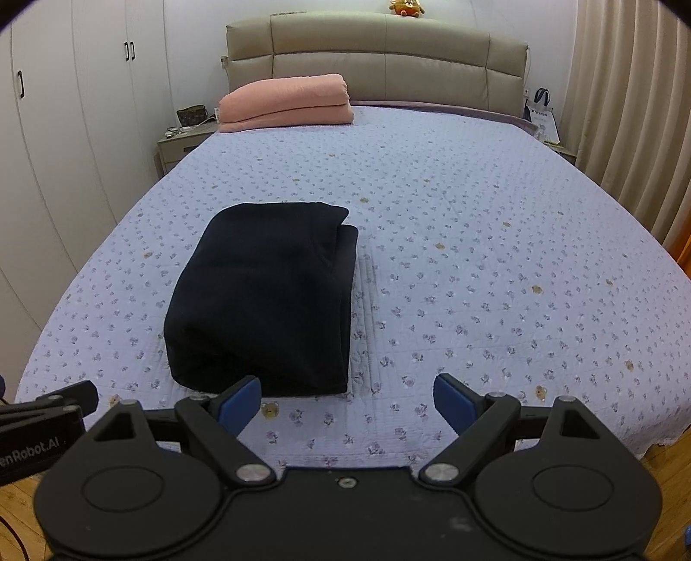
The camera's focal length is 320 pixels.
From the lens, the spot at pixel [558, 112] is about 1.793m away.
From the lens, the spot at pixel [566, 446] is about 0.057m away.
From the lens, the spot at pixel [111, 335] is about 0.417m away.
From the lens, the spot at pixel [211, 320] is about 0.320m away.
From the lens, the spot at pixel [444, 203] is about 0.726m away.
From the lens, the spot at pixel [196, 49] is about 1.531m away.
